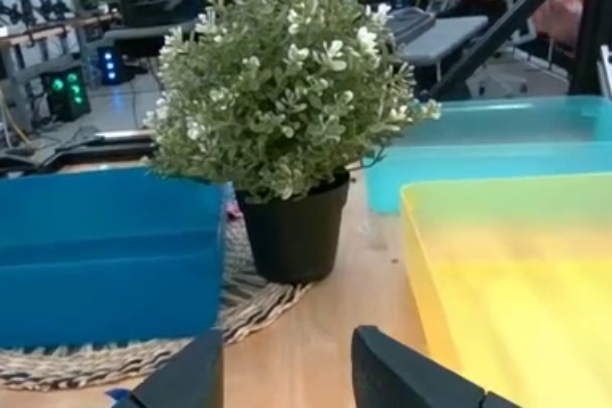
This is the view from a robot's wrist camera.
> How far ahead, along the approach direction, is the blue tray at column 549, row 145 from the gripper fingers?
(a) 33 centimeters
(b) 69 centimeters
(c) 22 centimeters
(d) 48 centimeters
a
